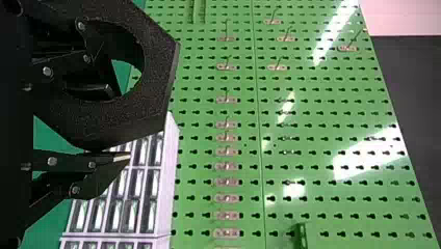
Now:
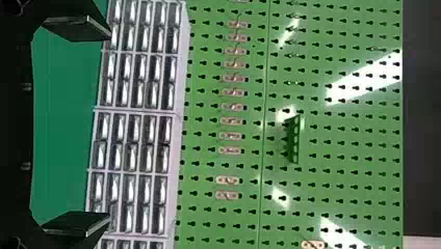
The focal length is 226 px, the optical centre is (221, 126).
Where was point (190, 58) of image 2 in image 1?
[179, 162]
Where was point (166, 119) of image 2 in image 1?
[145, 246]
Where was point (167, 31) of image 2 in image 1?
[151, 143]
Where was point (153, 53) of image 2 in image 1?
[134, 166]
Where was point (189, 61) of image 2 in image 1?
[178, 165]
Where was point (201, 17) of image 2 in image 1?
[190, 119]
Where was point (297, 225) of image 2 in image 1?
out of view
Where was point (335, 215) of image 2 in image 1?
out of view
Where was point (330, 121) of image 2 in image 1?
[342, 226]
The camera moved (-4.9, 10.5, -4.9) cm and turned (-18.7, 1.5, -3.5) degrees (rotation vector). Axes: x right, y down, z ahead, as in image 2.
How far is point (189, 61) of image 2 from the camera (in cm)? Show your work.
Same point in image 1: (178, 165)
Lens distortion: small
With the camera's turn undone = (178, 165) rotated by (18.7, -1.5, 3.5) degrees = (172, 88)
Disparity in y = 88 − 61 = 27 px
Pixels from centre = 88 − 126 = -38 px
Depth = (focal length × move down − pixels from centre × move ahead) / disparity = (226 × 10.5 − (-38) × (-4.9)) / 27 = (2373 − 186.2) / 27 = 2186.8 / 27 = 81.0 cm
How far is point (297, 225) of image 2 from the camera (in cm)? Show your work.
Same point in image 1: out of view, so can't triangulate
Depth ≈ 74.0 cm
